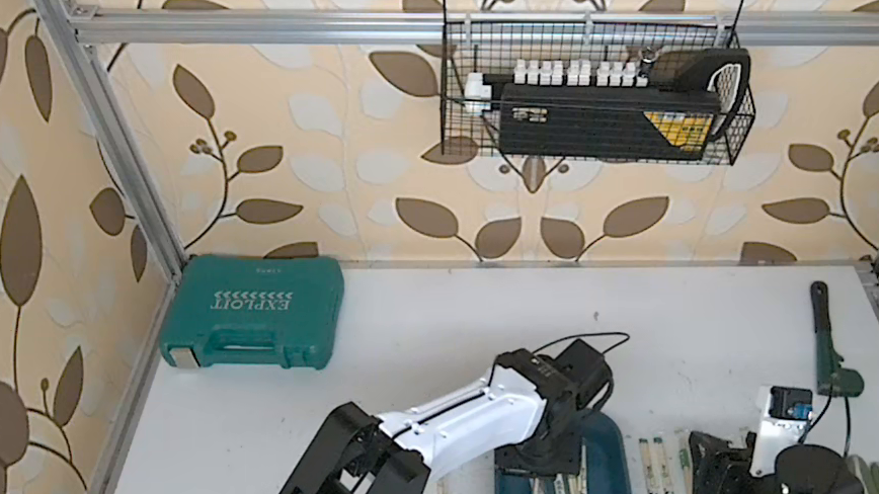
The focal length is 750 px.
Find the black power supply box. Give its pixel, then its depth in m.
(538, 121), 0.851 m
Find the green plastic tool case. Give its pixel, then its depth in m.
(282, 312), 1.110 m
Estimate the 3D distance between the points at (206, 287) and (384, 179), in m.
0.329
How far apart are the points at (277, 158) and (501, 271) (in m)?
0.394
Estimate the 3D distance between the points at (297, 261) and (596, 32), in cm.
57.2
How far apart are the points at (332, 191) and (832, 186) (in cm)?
76.5
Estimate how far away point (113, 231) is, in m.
1.094
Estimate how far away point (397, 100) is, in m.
1.019
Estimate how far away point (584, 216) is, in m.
1.183
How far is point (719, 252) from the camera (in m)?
1.242
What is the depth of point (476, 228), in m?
1.212
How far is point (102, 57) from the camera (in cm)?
98.2
